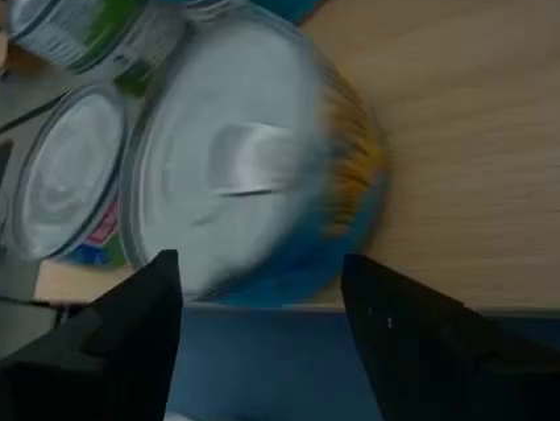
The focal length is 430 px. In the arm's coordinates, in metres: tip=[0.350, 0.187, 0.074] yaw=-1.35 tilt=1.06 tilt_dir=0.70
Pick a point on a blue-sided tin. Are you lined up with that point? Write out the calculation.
Blue-sided tin: at (249, 172)
Where the gripper would land, going straight down: (271, 275)
Error right in the picture ≈ 0.002 m
Error up in the picture ≈ 0.026 m
Picture right, in the arm's axes = (cos(yaw), sin(yaw)) = (cos(-1.35), sin(-1.35)) = (0.219, -0.976)
Picture up, in the arm's axes = (-sin(yaw), cos(yaw)) = (0.976, 0.219)
Move = error right * picture right + error up * picture up = 0.002 * (0.219, -0.976) + 0.026 * (0.976, 0.219) = (0.026, 0.004) m
Goal = tip + move = (0.350, 0.187) + (0.026, 0.004) = (0.376, 0.191) m
Length of the move = sqrt(0.026^2 + 0.004^2) = 0.026 m
Lined up (within 0.02 m)? 0.026 >= 0.02, so no
